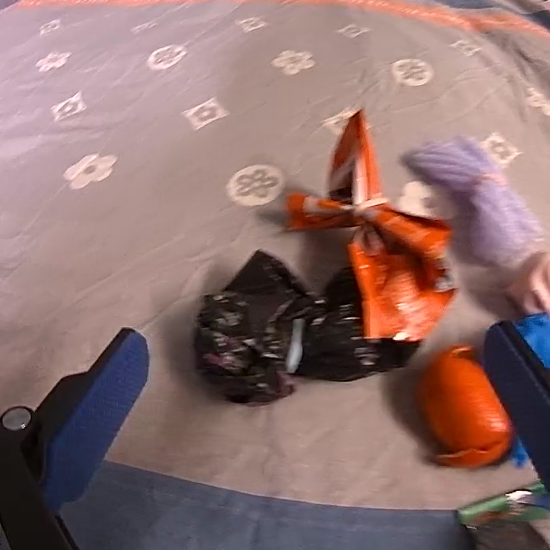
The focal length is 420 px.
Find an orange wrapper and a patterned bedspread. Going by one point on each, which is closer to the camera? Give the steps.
Orange wrapper: pixel (396, 252), depth ≈ 23.8 cm
Patterned bedspread: pixel (93, 165), depth ≈ 32.6 cm
Comparison: 23.8 < 32.6
Closer: orange wrapper
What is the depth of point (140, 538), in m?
0.139
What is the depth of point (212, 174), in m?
0.331
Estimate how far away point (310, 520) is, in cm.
15.7
